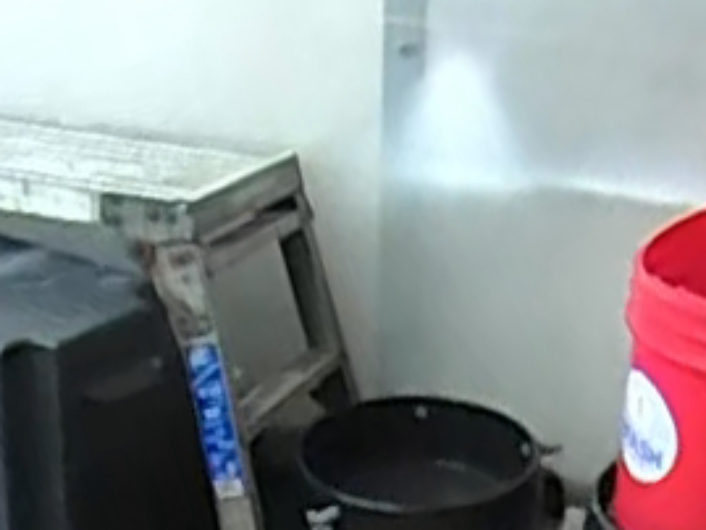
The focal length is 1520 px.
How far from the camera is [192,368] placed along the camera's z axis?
172.0 centimetres

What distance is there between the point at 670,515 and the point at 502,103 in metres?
0.534

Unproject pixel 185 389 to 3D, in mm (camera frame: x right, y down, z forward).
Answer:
(-187, 140, 1721)

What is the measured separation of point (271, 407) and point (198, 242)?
24.1cm

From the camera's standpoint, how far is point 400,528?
1795 millimetres

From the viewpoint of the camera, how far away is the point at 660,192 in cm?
189.5

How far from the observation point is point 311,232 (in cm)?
197.9

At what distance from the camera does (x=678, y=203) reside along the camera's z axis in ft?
6.230

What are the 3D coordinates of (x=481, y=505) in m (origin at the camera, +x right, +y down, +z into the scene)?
(0.154, 0.288, 1.809)

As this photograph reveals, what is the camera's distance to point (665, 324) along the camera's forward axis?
156.4cm

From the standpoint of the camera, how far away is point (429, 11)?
6.172 ft

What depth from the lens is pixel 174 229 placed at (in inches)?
65.69

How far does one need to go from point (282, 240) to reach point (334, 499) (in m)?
0.335

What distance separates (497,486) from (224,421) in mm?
340

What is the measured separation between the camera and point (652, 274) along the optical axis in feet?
5.334

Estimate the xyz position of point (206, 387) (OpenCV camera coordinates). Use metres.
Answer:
(-0.166, 0.138, 1.738)
